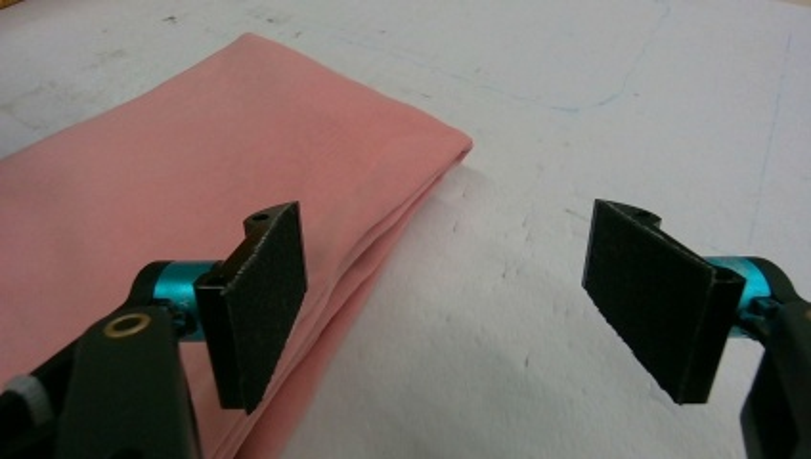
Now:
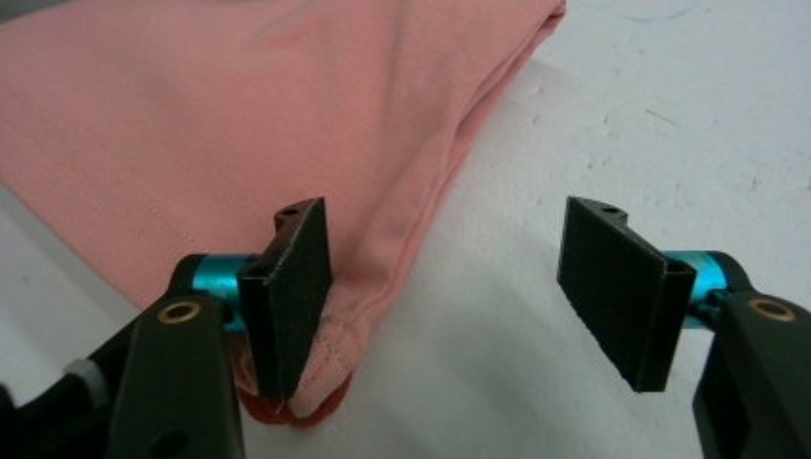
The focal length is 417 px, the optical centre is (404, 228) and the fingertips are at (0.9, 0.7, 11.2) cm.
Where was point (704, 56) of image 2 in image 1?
[628, 144]
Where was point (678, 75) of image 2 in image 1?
[600, 167]
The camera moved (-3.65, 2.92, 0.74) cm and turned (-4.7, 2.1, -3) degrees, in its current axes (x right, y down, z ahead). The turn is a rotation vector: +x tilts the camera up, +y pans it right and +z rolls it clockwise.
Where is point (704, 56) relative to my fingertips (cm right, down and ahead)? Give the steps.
Match in image 1: (628, 144)
Lens distortion: small
Corrected for the turn = (628, 144) rotated by (4.7, -2.1, 3) degrees = (618, 121)
Parallax in x = 618 - 704 = -86 px
Pixels from centre = 618 - 404 = 214 px
Depth = (focal length * move right - pixels from centre * move ahead) / parallax = (417 * (-3.65) - 214 * 0.74) / (-86) = (-1522.05 - 158.36) / (-86) = -1680.41 / (-86) = 19.5 cm
Right of the camera ~ 14.2 cm
Down from the camera ~ -8.2 cm
Offset = (right, down, depth) - fingertips = (14.2, -8.2, 19.5) - (0.9, 0.7, 11.2) = (13.3, -8.9, 8.3) cm
Would closing now pinch that exact spot? no
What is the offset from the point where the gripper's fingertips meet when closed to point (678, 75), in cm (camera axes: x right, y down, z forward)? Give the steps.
Match in image 1: (600, 167)
Lens distortion: small
Corrected for the turn = (600, 167) rotated by (4.7, -2.1, 3) degrees = (588, 143)
Parallax in x = 588 - 678 = -90 px
Pixels from centre = 588 - 404 = 184 px
Depth = (focal length * move right - pixels from centre * move ahead) / parallax = (417 * (-3.65) - 184 * 0.74) / (-90) = (-1522.05 - 136.16) / (-90) = -1658.21 / (-90) = 18.4 cm
Right of the camera = (x - centre x) * depth / focal length = (678 - 404) * 18.4 / 417 = 12.1 cm
Down from the camera = (y - centre y) * depth / focal length = (75 - 228) * 18.4 / 417 = -6.8 cm
Offset = (right, down, depth) - fingertips = (12.1, -6.8, 18.4) - (0.9, 0.7, 11.2) = (11.2, -7.5, 7.2) cm
Would closing now pinch that exact spot? no
